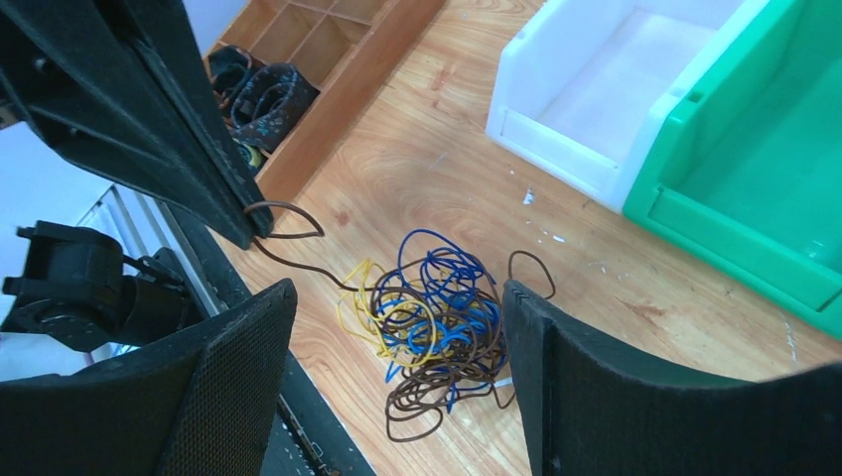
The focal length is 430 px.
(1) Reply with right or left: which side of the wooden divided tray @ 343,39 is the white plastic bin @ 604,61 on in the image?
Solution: right
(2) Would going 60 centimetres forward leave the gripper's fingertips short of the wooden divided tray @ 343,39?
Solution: no
